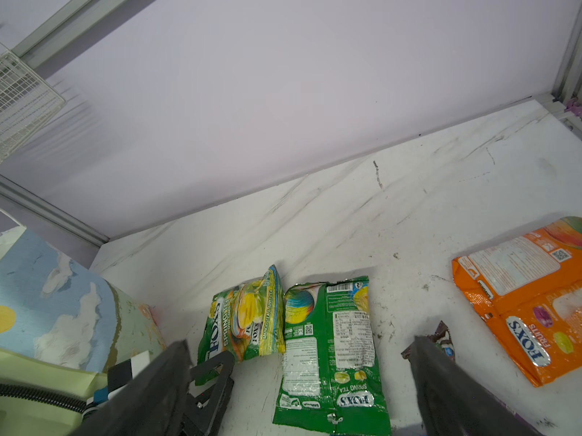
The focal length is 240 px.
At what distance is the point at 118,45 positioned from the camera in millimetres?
389

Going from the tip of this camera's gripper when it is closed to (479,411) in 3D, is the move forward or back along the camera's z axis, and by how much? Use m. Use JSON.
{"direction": "back", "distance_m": 0.035}

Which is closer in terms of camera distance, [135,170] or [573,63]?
[573,63]

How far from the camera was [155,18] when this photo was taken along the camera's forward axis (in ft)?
1.176

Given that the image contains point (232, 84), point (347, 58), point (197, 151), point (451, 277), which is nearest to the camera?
point (451, 277)

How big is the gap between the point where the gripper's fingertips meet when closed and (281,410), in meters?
0.272

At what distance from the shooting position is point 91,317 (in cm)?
34.0

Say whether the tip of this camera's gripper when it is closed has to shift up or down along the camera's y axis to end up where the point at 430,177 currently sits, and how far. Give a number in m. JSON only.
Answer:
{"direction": "up", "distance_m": 0.113}

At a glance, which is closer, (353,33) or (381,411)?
(381,411)

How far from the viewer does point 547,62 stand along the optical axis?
15.14 inches

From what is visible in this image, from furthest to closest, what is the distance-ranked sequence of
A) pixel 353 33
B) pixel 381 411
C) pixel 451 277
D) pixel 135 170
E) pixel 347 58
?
pixel 135 170 > pixel 347 58 > pixel 353 33 > pixel 451 277 > pixel 381 411

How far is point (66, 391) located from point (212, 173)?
1.381 ft

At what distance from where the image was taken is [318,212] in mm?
473

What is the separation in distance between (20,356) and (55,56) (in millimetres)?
402

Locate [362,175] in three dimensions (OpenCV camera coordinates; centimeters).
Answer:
(14.0, -7.9, 47.5)

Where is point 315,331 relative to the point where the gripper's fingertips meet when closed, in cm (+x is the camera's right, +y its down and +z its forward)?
(3.0, 9.0, 22.4)

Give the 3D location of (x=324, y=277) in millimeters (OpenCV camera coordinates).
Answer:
(54, 90, 396)

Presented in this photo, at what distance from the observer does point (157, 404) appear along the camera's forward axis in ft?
0.254

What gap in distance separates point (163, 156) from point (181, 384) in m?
0.558

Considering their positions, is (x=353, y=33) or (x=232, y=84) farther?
(x=232, y=84)

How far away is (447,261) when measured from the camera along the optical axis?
330 mm

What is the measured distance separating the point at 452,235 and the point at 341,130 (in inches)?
10.73

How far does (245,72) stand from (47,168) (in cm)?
55.1

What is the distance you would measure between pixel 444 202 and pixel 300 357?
302 millimetres

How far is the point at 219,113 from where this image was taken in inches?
18.64

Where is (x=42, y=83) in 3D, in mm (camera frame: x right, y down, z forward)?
(-413, -210, 411)

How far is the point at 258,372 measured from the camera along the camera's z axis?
1.188ft
